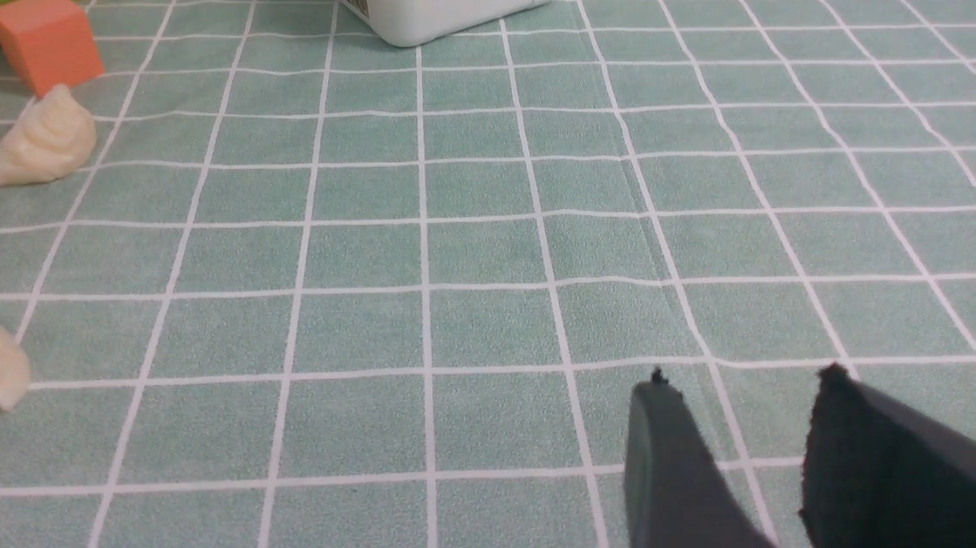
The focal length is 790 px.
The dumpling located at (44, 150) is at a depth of 34.2 centimetres.
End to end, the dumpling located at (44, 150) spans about 4.7 centimetres.
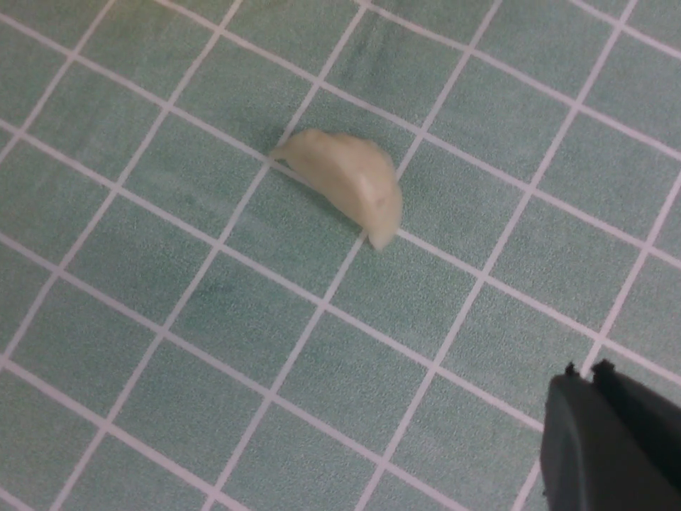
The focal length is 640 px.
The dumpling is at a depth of 23.1 centimetres.
